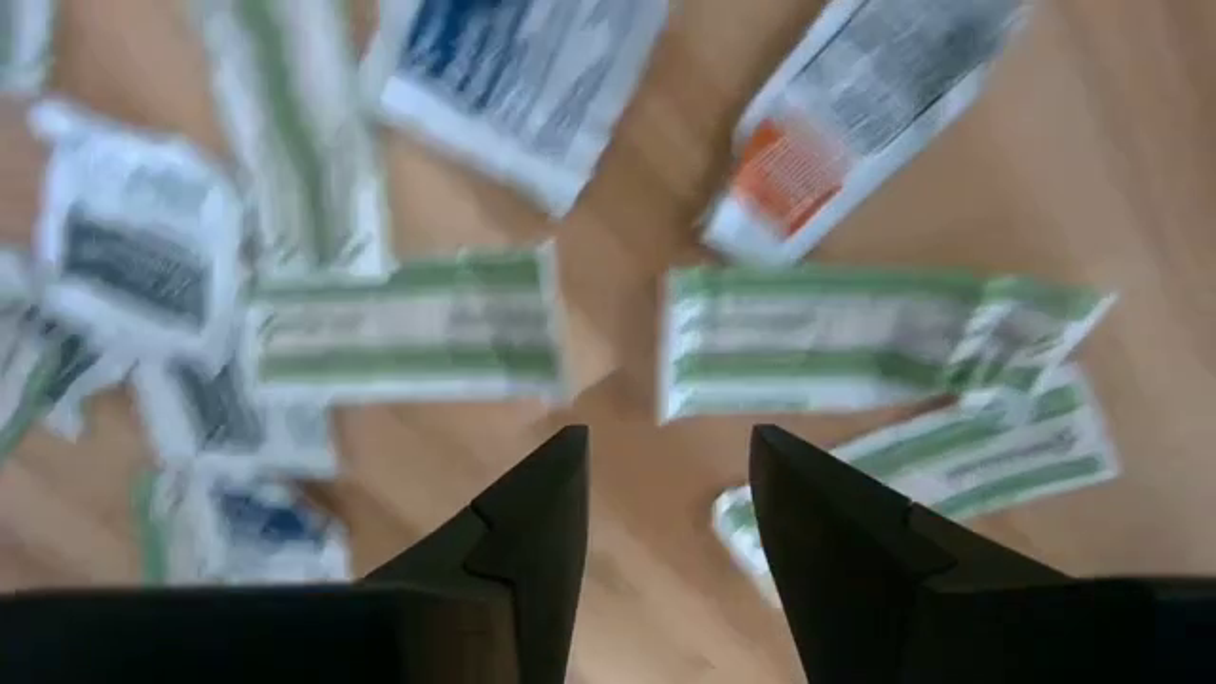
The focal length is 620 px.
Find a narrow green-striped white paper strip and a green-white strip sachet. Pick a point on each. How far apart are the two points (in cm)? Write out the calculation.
Narrow green-striped white paper strip: at (280, 50), depth ≈ 12.1 cm
Green-white strip sachet: at (812, 339), depth ≈ 13.5 cm
Difference across the image ≈ 12.5 cm
Depth difference = 13.5 − 12.1 = 1.4 cm
Total distance = √(difference across the image² + depth difference²) = √(12.5² + 1.4²) = 12.6 cm
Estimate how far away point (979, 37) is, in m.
0.105
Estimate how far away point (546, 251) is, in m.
0.136
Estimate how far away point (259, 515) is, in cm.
18.7
